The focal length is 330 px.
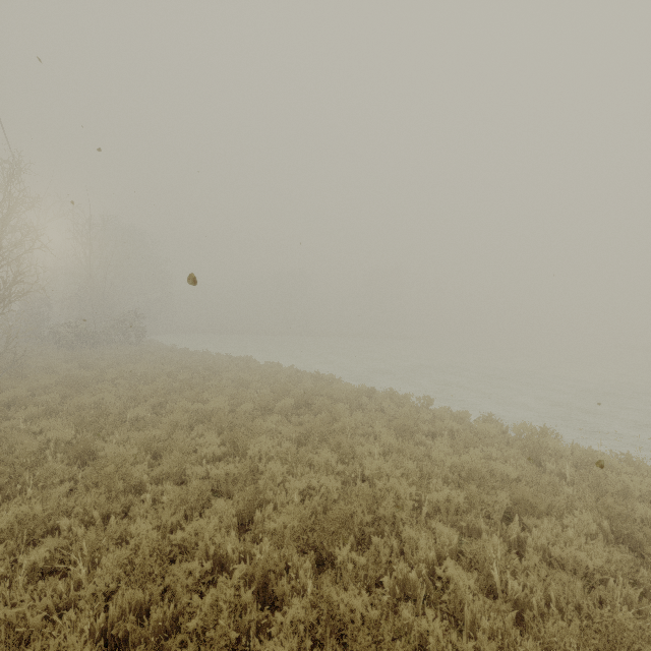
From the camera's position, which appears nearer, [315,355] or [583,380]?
[583,380]

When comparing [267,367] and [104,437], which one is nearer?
[104,437]

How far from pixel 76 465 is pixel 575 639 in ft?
25.1

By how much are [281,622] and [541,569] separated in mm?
3065

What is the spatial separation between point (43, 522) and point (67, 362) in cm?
1635

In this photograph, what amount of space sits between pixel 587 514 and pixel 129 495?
7114 mm

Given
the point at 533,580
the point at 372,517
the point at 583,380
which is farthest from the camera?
the point at 583,380

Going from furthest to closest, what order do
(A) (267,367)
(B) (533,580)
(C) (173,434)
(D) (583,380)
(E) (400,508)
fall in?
(D) (583,380), (A) (267,367), (C) (173,434), (B) (533,580), (E) (400,508)

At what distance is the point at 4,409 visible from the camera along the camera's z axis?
9156 millimetres

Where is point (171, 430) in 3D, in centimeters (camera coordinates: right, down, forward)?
(-375, 256, 792)

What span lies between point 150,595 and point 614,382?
25873 millimetres

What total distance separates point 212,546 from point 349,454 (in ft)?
11.9

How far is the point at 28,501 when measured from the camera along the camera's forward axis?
479 centimetres

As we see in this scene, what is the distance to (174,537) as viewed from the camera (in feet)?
13.4

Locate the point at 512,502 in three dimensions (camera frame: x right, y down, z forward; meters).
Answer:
(2.97, 2.83, 5.18)

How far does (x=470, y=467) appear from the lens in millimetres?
6203

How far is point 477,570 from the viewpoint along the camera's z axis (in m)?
4.18

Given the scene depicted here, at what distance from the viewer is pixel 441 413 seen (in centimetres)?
991

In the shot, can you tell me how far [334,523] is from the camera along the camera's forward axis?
4.27 m

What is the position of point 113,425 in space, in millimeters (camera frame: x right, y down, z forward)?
(-5263, 2487, 8078)

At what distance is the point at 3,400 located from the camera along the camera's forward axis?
1004 cm
